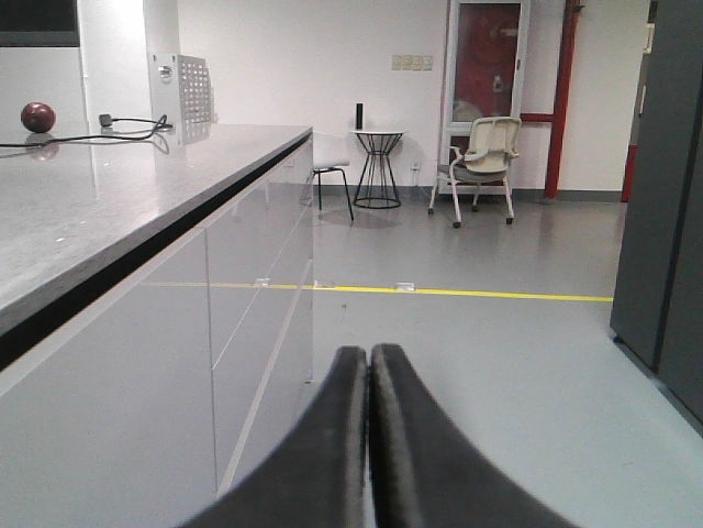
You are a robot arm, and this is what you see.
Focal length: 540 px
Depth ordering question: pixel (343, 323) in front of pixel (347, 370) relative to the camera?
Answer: no
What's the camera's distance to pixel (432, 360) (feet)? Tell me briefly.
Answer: Roughly 7.4 ft.
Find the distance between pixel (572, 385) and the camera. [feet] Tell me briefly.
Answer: Roughly 6.8 ft from the viewpoint.
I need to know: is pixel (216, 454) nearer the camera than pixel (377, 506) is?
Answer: no
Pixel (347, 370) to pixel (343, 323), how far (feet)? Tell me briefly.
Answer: Looks like 8.2 ft.
